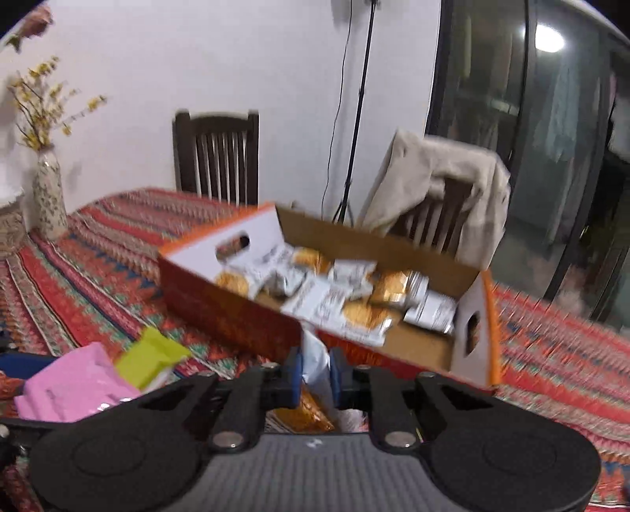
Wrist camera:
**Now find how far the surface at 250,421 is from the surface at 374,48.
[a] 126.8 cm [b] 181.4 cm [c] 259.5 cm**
[b]

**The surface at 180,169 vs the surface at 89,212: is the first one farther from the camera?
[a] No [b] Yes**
[b]

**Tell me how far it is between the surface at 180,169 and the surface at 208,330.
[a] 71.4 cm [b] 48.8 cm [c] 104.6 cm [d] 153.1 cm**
[a]

